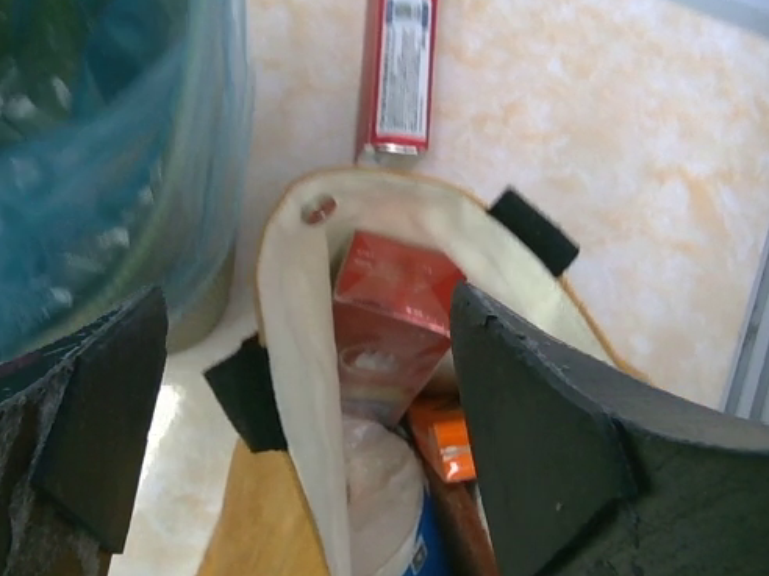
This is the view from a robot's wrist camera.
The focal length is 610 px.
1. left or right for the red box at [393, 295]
Right.
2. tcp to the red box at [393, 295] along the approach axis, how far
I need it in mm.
~62 mm.
